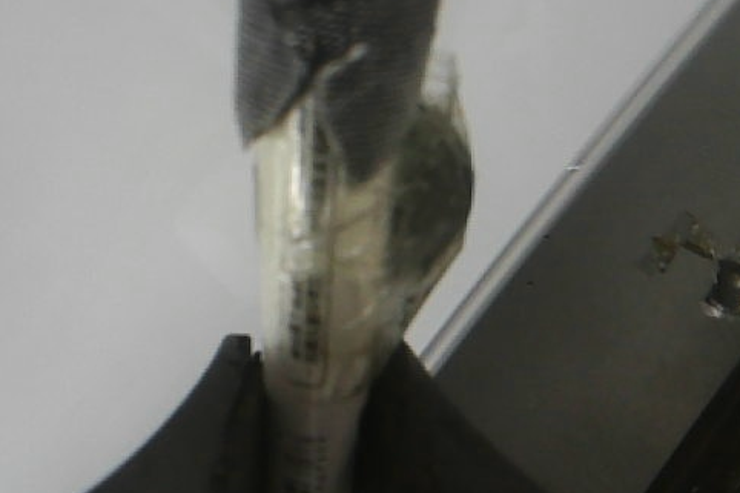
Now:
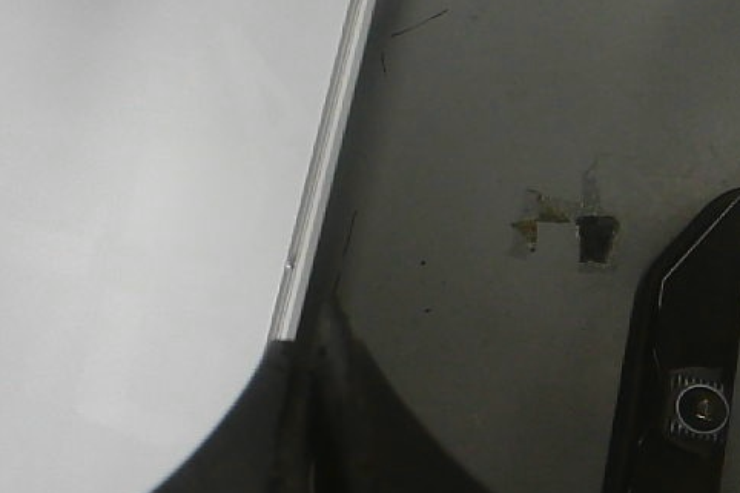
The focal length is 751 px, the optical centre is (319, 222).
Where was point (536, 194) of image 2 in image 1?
[692, 219]
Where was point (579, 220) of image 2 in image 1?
[723, 262]
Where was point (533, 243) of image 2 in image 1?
[666, 264]
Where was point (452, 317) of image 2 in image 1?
[555, 298]
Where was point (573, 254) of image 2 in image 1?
[701, 291]
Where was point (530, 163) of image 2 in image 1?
[699, 188]
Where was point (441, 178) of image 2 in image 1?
[602, 165]
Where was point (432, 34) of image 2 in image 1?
hidden
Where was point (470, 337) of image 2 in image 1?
[564, 324]
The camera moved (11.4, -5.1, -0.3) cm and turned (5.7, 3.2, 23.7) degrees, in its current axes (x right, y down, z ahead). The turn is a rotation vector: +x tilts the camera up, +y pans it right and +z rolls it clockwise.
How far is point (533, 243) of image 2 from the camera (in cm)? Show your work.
Same point in image 1: (666, 264)
Lens distortion: small
Without the rotation = (666, 264) rotated by (-5.7, -3.2, -23.7) degrees = (621, 203)
Disparity in x = 621 - 533 = 88 px
Pixels from centre = 621 - 319 = 302 px
Depth = (focal length * move right - pixels from centre * move ahead) / disparity = (751 * 11.4 - 302 * (-0.3)) / 88 = (8561.4 - (-90.6)) / 88 = 8652 / 88 = 98.3 cm
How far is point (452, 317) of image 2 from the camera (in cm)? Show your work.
Same point in image 1: (555, 298)
Lens distortion: small
Without the rotation = (555, 298) rotated by (-5.7, -3.2, -23.7) degrees = (538, 278)
Disparity in x = 538 - 452 = 86 px
Pixels from centre = 538 - 319 = 219 px
Depth = (focal length * move right - pixels from centre * move ahead) / disparity = (751 * 11.4 - 219 * (-0.3)) / 86 = (8561.4 - (-65.7)) / 86 = 8627.1 / 86 = 100.3 cm
